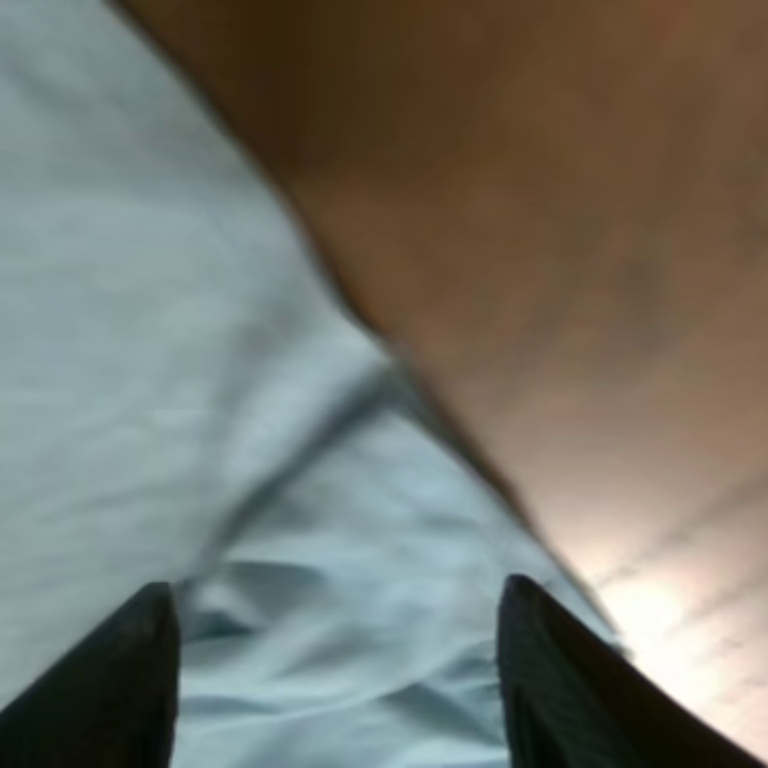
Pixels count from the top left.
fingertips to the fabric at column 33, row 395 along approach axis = 11.6 cm.
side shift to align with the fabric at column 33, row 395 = Left by 9.2 cm.
